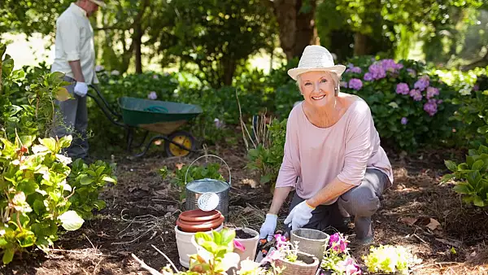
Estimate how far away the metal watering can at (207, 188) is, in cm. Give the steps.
Edges: (203, 155), (225, 218)
Actual size ≈ 39.2 cm
Size in pixels = √((225 - 203)² + (218 - 155)²) = 67 px
Focal length ≈ 540 px
Distance from the camera = focal length × actual size / size in pixels = 540 × 39.2 / 67 = 315.9 cm
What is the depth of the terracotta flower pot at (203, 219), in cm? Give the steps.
Edges: (176, 222), (224, 218)
Actual size ≈ 23.5 cm
Size in pixels = √((224 - 176)² + (222 - 218)²) = 48 px
Distance from the camera = focal length × actual size / size in pixels = 540 × 23.5 / 48 = 264.4 cm
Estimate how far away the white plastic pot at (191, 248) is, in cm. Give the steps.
Edges: (174, 227), (222, 227)
Actual size ≈ 23.3 cm
Size in pixels = 222 - 174 = 48 px
Distance from the camera = focal length × actual size / size in pixels = 540 × 23.3 / 48 = 262.1 cm
